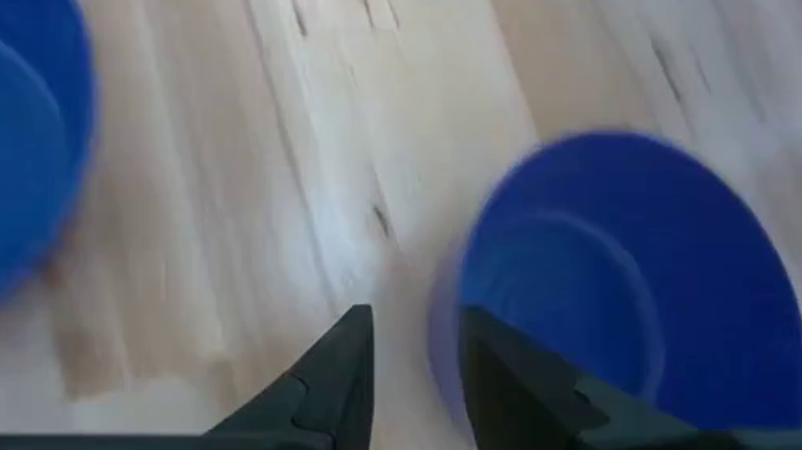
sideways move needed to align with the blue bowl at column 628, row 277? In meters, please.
0.080 meters to the right

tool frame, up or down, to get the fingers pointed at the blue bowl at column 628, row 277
down

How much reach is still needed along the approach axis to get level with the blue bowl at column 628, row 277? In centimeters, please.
6.8 centimeters

